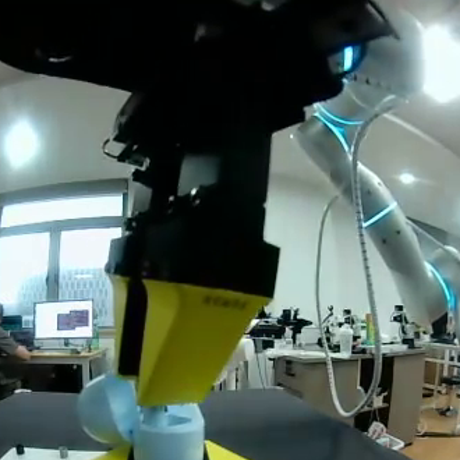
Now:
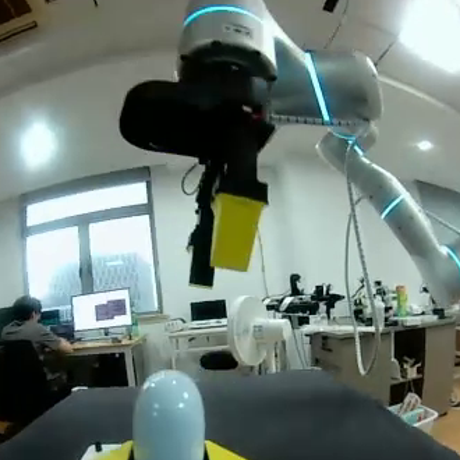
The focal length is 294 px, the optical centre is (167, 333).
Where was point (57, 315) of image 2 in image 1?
[19, 321]
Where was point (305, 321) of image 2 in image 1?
[270, 345]
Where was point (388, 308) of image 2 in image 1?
[356, 337]
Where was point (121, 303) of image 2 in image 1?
[84, 314]
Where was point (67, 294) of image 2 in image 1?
[33, 302]
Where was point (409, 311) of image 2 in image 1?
[377, 340]
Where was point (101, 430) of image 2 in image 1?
[32, 432]
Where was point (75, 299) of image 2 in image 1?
[39, 305]
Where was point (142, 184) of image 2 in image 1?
[119, 196]
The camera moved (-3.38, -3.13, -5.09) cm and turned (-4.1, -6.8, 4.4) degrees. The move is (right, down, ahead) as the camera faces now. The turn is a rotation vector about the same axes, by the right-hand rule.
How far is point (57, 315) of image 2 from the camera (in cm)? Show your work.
Match in image 1: (19, 321)
Lens distortion: too large to triangulate
Estimated depth ≈ 284.3 cm
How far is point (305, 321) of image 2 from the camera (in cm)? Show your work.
Match in image 1: (270, 345)
Lens distortion: too large to triangulate
Estimated depth ≈ 173.2 cm
